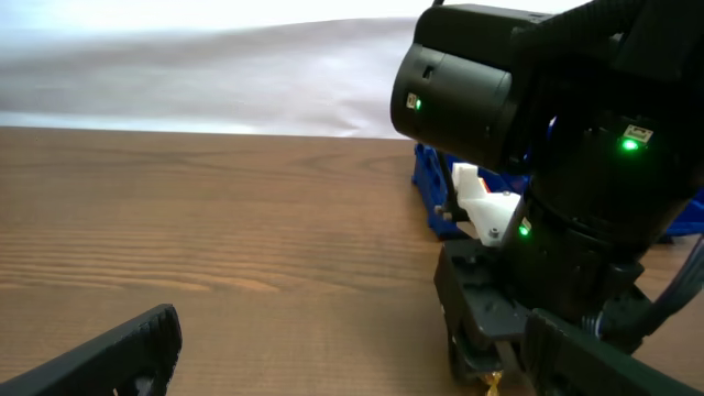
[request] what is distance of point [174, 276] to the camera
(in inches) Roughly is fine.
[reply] Measured from the camera, point [174, 276] is 13 inches away.
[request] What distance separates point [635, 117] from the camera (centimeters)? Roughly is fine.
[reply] Seen from the camera, point [635, 117] lies at a depth of 12 centimeters.
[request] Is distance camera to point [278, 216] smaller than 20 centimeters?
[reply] no
